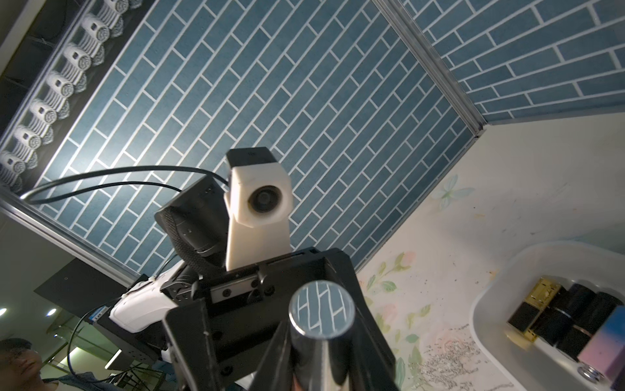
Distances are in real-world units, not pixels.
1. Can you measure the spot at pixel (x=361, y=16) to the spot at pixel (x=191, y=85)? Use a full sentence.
The distance of the spot at pixel (x=361, y=16) from the spot at pixel (x=191, y=85) is about 474 millimetres.
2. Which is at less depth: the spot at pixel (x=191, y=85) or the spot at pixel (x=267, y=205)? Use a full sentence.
When the spot at pixel (x=191, y=85) and the spot at pixel (x=267, y=205) are compared by distance to the camera, the closer is the spot at pixel (x=267, y=205).
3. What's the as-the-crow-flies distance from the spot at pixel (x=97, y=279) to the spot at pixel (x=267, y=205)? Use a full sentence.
Measured in 3D, the distance from the spot at pixel (x=97, y=279) to the spot at pixel (x=267, y=205) is 864 millimetres.
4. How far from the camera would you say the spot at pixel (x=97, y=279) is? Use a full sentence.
As far as I can tell, the spot at pixel (x=97, y=279) is 673 millimetres from the camera.
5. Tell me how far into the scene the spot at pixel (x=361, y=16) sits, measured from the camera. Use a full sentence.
The picture puts the spot at pixel (x=361, y=16) at a depth of 580 millimetres.
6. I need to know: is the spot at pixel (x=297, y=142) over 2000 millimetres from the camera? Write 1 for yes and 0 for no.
0
